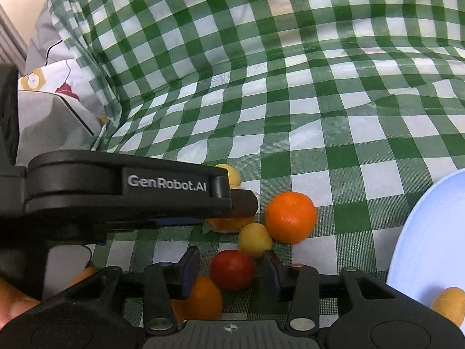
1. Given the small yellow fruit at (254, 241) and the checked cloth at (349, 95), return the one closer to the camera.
The small yellow fruit is closer to the camera.
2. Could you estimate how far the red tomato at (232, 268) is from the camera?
The camera is 14.9 centimeters from the red tomato at (232, 268).
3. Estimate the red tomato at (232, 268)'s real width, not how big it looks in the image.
Looks like 3.0 centimeters.
